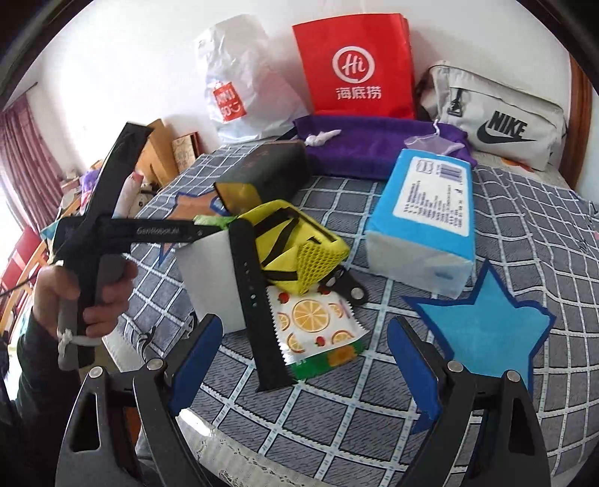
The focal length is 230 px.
Operator: Estimate how far from the lens pixel 377,187 is.
A: 41.8 centimetres
B: 29.2 centimetres
Robot: B
Operator: From where this photo was taken, how far away is pixel 186,101?
A: 43.5 centimetres
B: 66.0 centimetres
Robot: B
Operator: I'd like the distance from the camera to pixel 152,290.
A: 82.8 centimetres
B: 24.9 centimetres
C: 45.4 centimetres
Robot: B
Operator: depth of pixel 137,225
A: 26.8 centimetres
B: 14.0 centimetres
C: 51.2 centimetres
D: 97.7 centimetres
Robot: B
Operator: Which object has the greater depth, pixel 458,232 or pixel 215,334?
A: pixel 458,232
B: pixel 215,334
Robot: A
Operator: Checking: how far is pixel 156,321 from my camera right now?
A: 21.4 centimetres
B: 40.2 centimetres
Robot: A
Operator: Straight-line distance, pixel 215,334 to pixel 156,321?
A: 8.4 centimetres
B: 4.1 centimetres
C: 17.2 centimetres
D: 35.3 centimetres
Robot: C
